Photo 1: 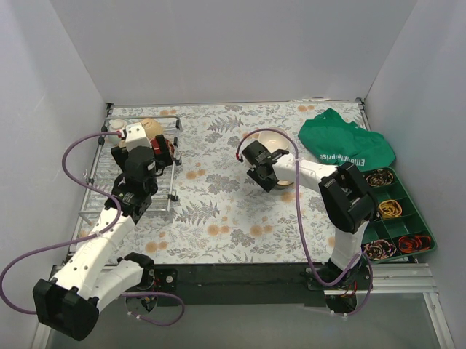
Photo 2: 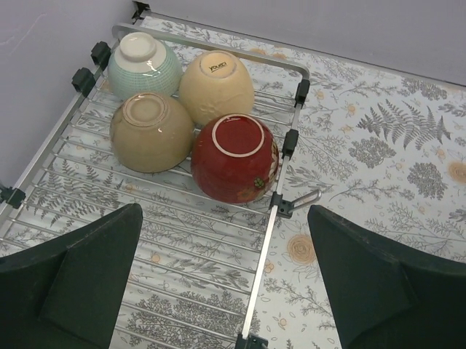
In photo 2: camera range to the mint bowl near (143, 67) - 38 cm
